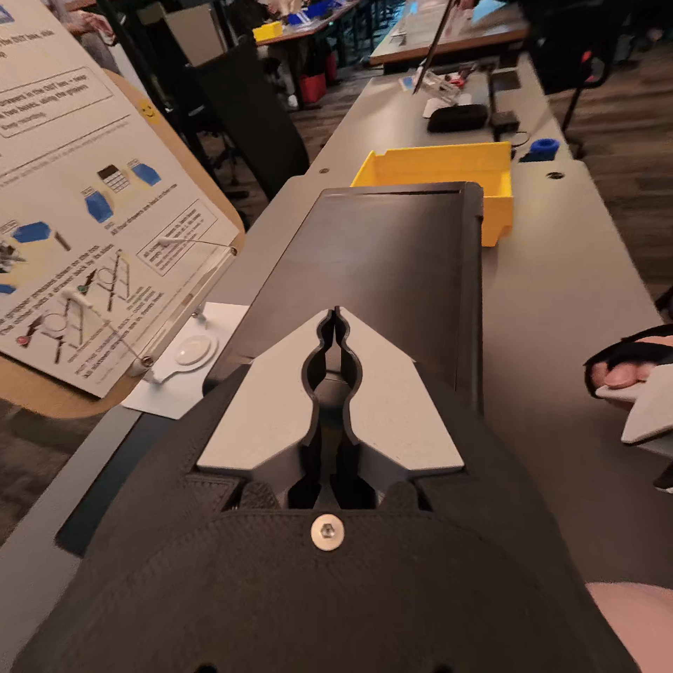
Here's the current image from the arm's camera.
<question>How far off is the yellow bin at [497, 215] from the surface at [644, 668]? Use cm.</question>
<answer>51.2 centimetres</answer>
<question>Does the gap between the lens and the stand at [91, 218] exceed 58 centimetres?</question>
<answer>no</answer>
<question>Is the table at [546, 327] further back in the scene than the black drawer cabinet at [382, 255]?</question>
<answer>yes</answer>
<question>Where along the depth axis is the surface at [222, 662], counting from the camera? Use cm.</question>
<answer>3.8 centimetres</answer>
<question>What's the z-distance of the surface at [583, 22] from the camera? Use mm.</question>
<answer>1405 millimetres</answer>
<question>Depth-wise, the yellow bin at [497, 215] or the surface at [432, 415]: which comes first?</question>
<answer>the surface at [432, 415]</answer>
